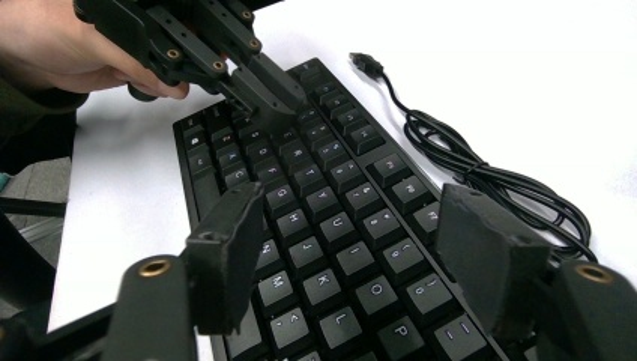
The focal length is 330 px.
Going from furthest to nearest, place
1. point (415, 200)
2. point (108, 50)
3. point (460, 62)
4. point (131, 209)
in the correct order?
1. point (460, 62)
2. point (131, 209)
3. point (108, 50)
4. point (415, 200)

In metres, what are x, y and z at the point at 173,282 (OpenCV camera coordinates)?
(-0.027, 0.019, 0.061)

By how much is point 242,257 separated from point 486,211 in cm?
6.0

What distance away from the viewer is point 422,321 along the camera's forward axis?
12.7 cm

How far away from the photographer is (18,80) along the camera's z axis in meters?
0.226

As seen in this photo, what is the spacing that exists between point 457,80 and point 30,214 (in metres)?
1.378

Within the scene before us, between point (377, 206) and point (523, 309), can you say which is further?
point (377, 206)

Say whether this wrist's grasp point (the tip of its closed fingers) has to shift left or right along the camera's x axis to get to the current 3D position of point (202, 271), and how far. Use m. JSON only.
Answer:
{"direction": "left", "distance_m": 0.033}

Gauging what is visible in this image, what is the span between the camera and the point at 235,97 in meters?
0.188

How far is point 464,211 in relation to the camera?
3.31 inches

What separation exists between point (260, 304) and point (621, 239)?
0.552 feet

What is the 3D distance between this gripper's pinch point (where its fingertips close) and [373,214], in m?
0.055

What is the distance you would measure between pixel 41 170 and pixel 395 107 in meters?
1.694

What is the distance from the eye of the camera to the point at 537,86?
22.2 centimetres

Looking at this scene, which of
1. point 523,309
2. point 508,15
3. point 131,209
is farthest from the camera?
point 508,15

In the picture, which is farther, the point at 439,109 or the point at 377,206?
the point at 439,109

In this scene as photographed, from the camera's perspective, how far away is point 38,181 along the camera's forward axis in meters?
1.346

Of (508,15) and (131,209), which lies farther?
(508,15)

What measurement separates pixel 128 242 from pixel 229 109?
115 millimetres

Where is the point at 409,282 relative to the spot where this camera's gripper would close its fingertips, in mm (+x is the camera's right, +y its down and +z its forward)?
(30, 37, 27)

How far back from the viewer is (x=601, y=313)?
0.173ft

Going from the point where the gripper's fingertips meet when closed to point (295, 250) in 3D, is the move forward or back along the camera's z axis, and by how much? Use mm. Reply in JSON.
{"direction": "forward", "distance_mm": 46}

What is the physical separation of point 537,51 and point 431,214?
183mm

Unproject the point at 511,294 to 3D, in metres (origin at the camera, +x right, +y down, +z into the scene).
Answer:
(0.040, 0.024, 0.068)

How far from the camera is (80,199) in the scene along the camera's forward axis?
9.62 inches

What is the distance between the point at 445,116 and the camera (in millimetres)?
222

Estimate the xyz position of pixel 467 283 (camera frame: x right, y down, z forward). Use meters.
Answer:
(0.038, 0.026, 0.083)
